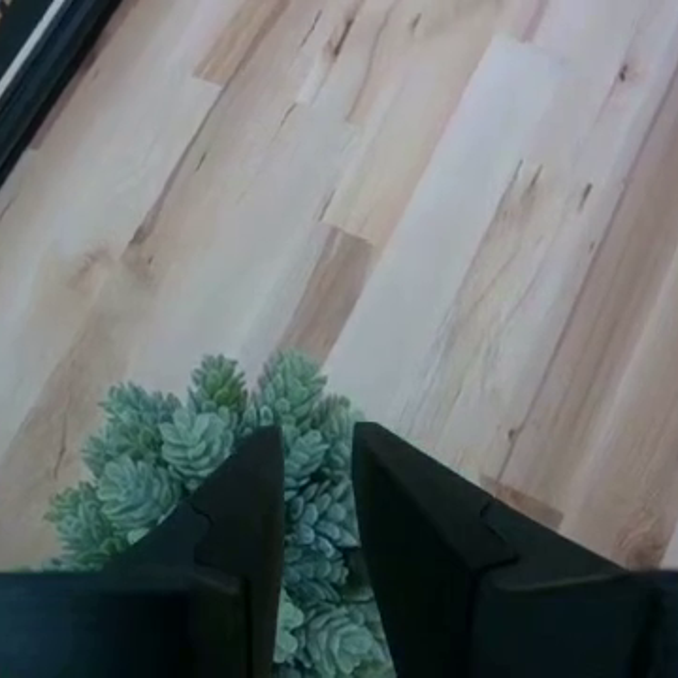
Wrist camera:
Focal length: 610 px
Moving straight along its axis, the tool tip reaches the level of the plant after 7 cm.
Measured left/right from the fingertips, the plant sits 4 cm left.
